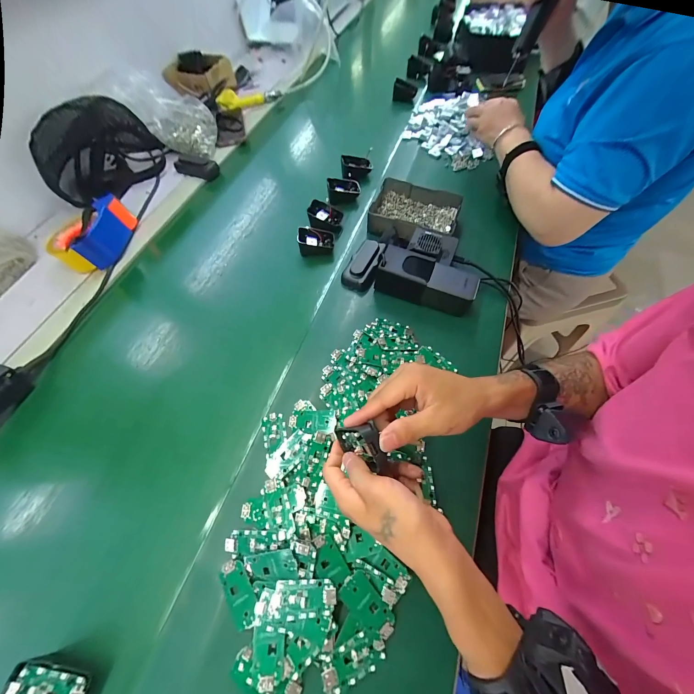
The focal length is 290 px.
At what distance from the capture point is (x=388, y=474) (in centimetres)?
29.6

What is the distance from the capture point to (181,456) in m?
0.633

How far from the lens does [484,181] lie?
0.651 meters

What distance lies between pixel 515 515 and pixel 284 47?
1.569 meters

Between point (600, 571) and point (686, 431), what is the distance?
0.485 ft

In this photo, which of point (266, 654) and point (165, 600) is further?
point (165, 600)

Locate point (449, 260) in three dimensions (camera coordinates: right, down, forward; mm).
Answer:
(170, -143, 485)

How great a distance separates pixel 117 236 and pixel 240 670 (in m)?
0.711

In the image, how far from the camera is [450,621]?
21.1 centimetres

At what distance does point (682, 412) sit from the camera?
0.220 m

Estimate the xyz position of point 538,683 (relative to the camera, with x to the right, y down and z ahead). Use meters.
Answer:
(0.130, 0.229, 0.199)

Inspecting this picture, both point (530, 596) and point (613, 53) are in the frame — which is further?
point (613, 53)

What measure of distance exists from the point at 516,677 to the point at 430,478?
181mm

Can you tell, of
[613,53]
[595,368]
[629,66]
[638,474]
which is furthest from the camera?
[613,53]

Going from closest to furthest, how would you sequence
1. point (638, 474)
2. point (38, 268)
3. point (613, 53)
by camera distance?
point (638, 474) < point (613, 53) < point (38, 268)

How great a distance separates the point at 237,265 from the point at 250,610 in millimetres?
509

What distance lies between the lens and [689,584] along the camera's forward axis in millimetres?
182

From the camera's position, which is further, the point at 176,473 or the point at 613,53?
the point at 176,473

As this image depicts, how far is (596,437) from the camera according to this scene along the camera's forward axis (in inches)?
12.11

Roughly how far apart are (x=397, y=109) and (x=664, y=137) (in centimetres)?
80.5

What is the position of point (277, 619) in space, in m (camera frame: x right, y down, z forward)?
(-0.070, 0.274, 0.294)

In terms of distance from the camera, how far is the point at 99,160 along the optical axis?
71.0 cm

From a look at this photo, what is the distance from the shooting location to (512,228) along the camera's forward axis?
581mm
